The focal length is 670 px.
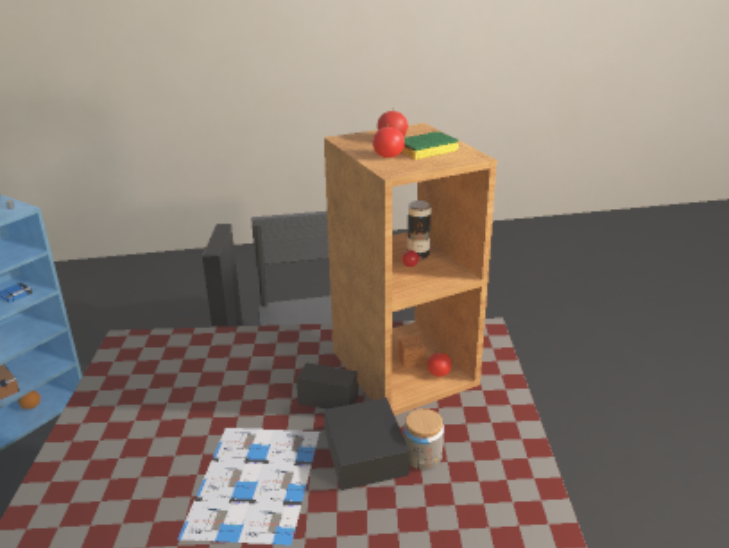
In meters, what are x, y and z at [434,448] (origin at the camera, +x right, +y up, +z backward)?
(0.145, -0.358, -1.388)

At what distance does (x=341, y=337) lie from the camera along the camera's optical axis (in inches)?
67.19

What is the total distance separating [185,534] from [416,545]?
1.402 feet

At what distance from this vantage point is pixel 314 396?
1.582 metres

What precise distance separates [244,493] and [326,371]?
0.331 metres

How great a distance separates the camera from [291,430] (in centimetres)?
153.1

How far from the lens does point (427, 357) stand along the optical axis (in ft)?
5.669

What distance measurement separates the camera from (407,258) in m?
1.536

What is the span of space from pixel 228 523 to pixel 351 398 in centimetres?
38.9

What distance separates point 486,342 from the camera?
5.916 ft

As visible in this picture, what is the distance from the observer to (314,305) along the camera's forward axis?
2799mm

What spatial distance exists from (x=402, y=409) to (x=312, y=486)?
0.284 m

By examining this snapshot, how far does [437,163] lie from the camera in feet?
4.428

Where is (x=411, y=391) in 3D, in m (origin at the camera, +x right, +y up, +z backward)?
(0.113, -0.280, -1.612)

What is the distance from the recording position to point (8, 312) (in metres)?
2.649

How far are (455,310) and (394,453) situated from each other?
42.0 centimetres

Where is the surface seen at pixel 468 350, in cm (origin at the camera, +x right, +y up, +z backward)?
(25.4, -18.6, -163.0)
